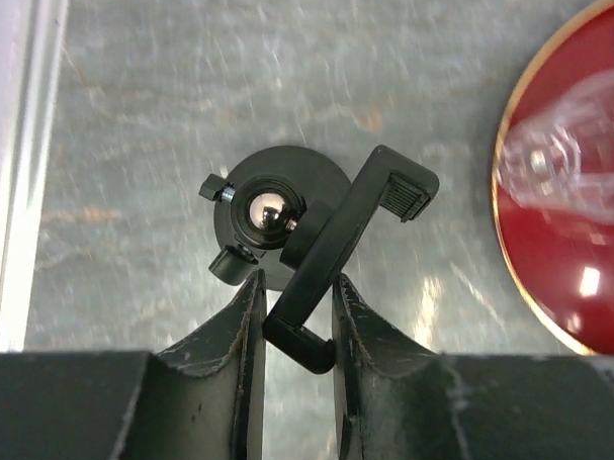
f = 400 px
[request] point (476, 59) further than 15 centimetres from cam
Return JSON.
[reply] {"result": true}
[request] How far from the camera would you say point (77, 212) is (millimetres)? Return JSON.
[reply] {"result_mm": 329}
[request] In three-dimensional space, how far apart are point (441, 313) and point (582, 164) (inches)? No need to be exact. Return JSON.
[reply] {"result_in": 6}
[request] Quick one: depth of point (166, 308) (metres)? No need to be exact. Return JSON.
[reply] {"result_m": 0.33}
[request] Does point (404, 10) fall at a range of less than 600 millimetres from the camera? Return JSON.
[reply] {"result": true}
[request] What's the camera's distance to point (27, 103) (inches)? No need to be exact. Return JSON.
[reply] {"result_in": 13}
